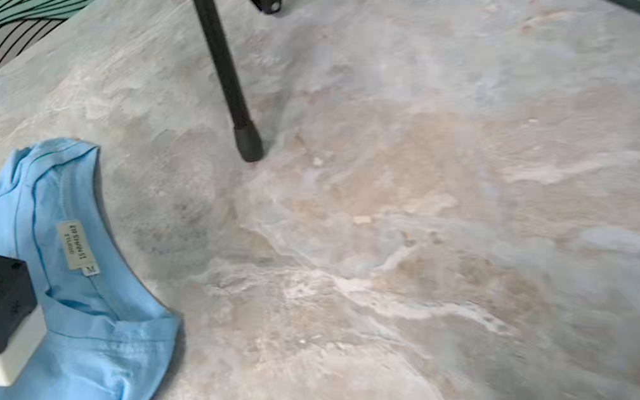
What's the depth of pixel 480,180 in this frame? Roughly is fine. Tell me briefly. Measured from the camera, pixel 480,180 is 251 millimeters away.
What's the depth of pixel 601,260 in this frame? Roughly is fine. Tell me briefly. Measured from the camera, pixel 601,260 is 226 millimeters away.
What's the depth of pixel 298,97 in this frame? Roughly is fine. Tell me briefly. Measured from the camera, pixel 298,97 is 306 millimeters away.
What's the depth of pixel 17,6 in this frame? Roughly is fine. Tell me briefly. Measured from the camera, pixel 17,6 is 478 millimeters away.
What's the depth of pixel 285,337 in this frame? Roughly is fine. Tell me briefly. Measured from the camera, pixel 285,337 is 235 millimeters away.
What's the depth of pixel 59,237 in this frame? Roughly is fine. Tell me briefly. Measured from the camera, pixel 59,237 is 299 millimeters away.
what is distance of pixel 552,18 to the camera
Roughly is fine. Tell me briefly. From the lens, pixel 552,18 is about 290 millimeters away.
